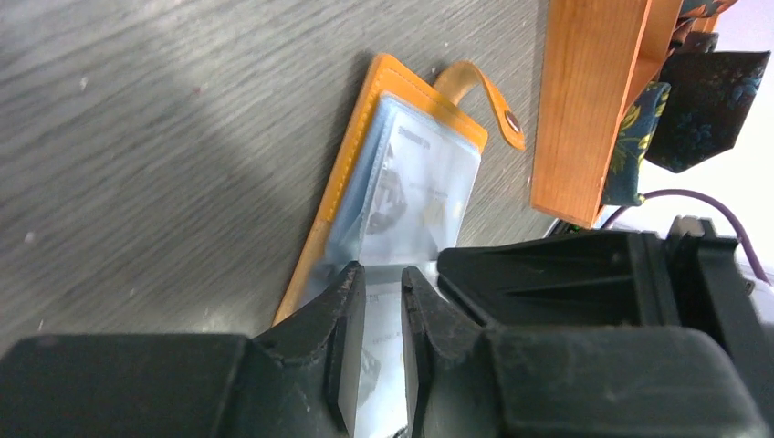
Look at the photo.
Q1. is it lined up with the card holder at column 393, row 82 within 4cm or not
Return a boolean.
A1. false

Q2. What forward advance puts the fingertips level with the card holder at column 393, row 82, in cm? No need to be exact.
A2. 4cm

